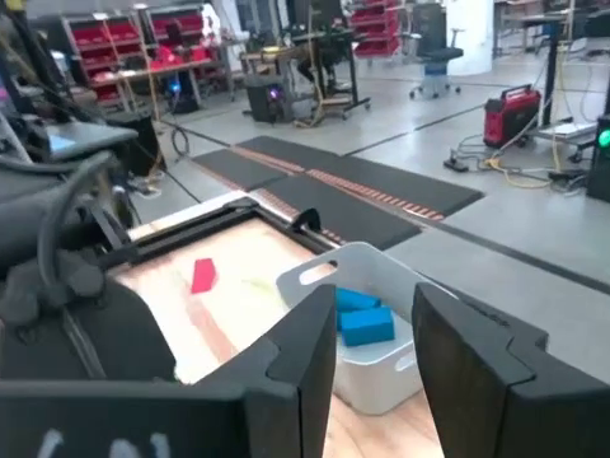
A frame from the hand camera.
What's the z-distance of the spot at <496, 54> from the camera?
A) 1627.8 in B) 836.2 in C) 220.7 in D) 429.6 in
C
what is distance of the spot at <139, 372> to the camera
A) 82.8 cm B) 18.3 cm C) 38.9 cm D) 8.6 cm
B
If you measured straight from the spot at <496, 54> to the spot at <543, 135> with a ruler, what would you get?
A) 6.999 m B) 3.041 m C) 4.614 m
B
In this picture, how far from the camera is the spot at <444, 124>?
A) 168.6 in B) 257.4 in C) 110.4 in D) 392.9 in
A
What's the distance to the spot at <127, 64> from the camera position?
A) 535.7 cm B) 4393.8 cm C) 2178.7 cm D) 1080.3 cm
A
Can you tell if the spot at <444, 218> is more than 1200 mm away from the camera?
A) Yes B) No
A
